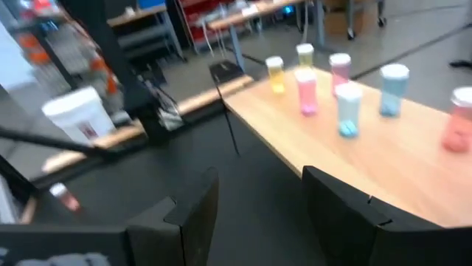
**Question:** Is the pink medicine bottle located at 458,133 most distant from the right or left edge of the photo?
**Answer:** left

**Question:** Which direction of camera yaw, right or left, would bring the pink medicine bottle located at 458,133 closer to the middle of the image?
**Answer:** right

